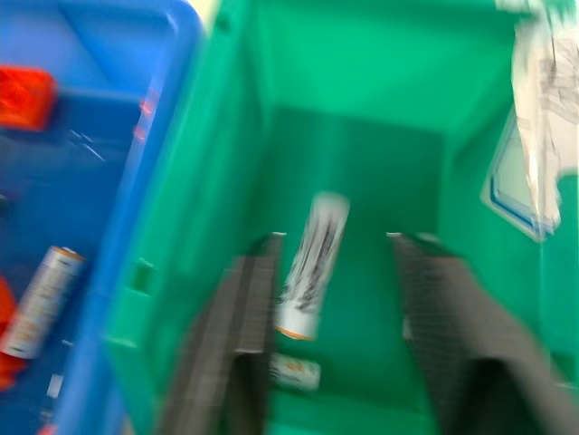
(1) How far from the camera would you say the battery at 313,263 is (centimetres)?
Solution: Close to 18.7 cm.
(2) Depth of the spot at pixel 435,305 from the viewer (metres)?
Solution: Somewhere near 0.068 m.
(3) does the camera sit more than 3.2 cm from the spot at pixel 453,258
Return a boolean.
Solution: true
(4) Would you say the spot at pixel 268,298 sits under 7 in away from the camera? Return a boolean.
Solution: true
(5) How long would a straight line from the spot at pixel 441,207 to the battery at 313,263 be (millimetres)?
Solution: About 86 mm apart.
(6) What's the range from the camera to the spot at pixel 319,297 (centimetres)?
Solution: The spot at pixel 319,297 sits about 17.7 cm away.
